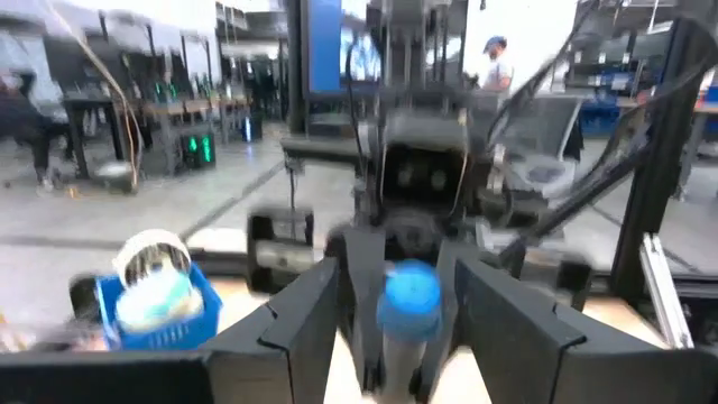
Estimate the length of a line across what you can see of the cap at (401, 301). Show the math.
Real size ≈ 1.8 cm
Opposite edges: (378, 301), (440, 301)
Apparent size = 440 - 378 = 62 px
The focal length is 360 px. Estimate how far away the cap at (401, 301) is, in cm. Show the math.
Distance from the camera = focal length * real size / apparent size = 360 * 1.8 / 62 = 10.5 cm
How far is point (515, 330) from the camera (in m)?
0.072
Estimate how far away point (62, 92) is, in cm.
357.0
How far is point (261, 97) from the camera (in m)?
5.371
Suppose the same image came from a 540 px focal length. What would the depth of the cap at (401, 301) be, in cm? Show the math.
Distance from the camera = focal length * real size / apparent size = 540 * 1.8 / 62 = 15.7 cm
